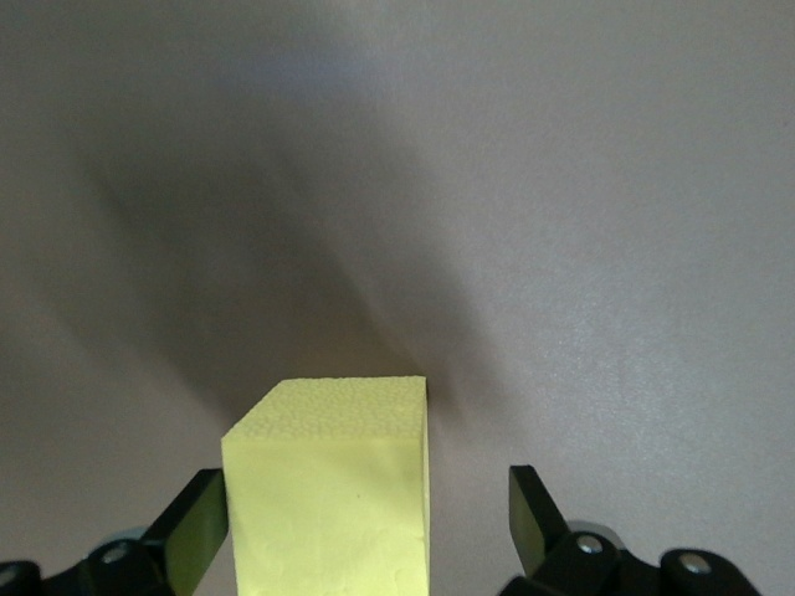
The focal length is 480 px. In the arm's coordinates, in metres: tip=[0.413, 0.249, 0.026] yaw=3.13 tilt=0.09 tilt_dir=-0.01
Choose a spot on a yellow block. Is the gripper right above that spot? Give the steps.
Yellow block: pixel (327, 458)
Going straight down, the gripper lands at: (368, 474)
Error right in the picture ≈ -0.007 m
Error up in the picture ≈ 0.020 m
Picture right, in the arm's axes = (cos(yaw), sin(yaw)) = (cos(3.13), sin(3.13)) = (-1.000, 0.012)
Picture up, in the arm's axes = (-sin(yaw), cos(yaw)) = (-0.012, -1.000)
Move = error right × picture right + error up × picture up = -0.007 × (-1.000, 0.012) + 0.020 × (-0.012, -1.000) = (0.007, -0.020) m
New position = tip + move = (0.413, 0.249) + (0.007, -0.020) = (0.420, 0.229) m
Distance to move = √(0.007² + (-0.020)²) = 0.021 m
Lined up (within 0.02 m)? 0.021 ≥ 0.02, so no
